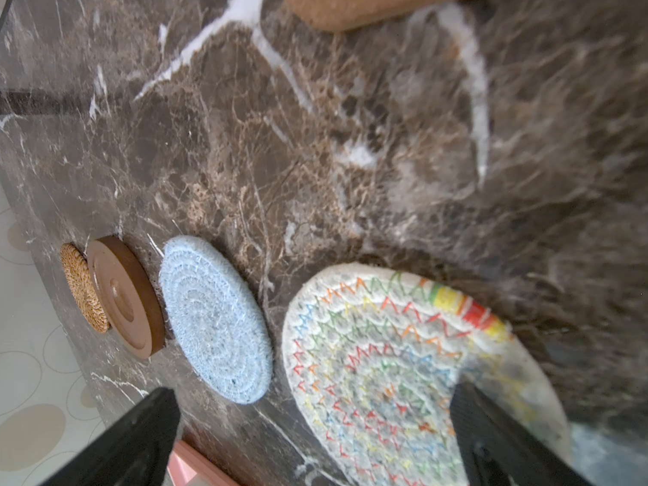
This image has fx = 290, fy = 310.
Q: Please determine whether the spot at pixel x=197, y=371 is closer to the camera than the spot at pixel x=615, y=249.
A: No.
Q: Does the spot at pixel x=442, y=67 appear deeper in the image than the spot at pixel x=88, y=186?
A: No.
Q: Which object, the spot at pixel x=570, y=390 or the spot at pixel x=39, y=26, has more distance to the camera? Use a full sentence.
A: Of the pair the spot at pixel x=570, y=390 and the spot at pixel x=39, y=26, the one farther out is the spot at pixel x=39, y=26.
Q: Please tell me the depth of the spot at pixel x=451, y=294 as seen from the camera. Use a full sentence.
A: Judging by eye, the spot at pixel x=451, y=294 is 8.9 cm from the camera.
Q: I need the actual distance from the spot at pixel x=451, y=294 to the spot at pixel x=88, y=186, not the on-screen one. Use a full sentence.
A: The spot at pixel x=451, y=294 and the spot at pixel x=88, y=186 are 29.1 cm apart.
Q: Estimate, in the real 3D scene, the distance from the spot at pixel x=615, y=249 to the spot at pixel x=39, y=26. Use a full sentence.
A: Measured point to point, the spot at pixel x=615, y=249 and the spot at pixel x=39, y=26 are 34.2 cm apart.
Q: Distance between the spot at pixel x=197, y=371 and the spot at pixel x=442, y=67 please
Use a full sentence.
A: The 3D distance between the spot at pixel x=197, y=371 and the spot at pixel x=442, y=67 comes to 22.4 cm.
